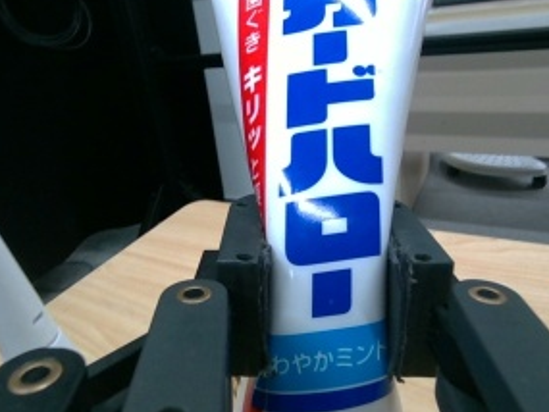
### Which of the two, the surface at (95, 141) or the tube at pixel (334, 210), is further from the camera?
The surface at (95, 141) is farther.

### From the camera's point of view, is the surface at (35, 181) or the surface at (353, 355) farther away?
The surface at (35, 181) is further away.

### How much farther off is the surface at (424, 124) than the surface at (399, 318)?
I'd say 46.1 inches.

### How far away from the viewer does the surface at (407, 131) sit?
Looks like 50.4 inches.

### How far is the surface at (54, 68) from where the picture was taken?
45.9 inches or so.

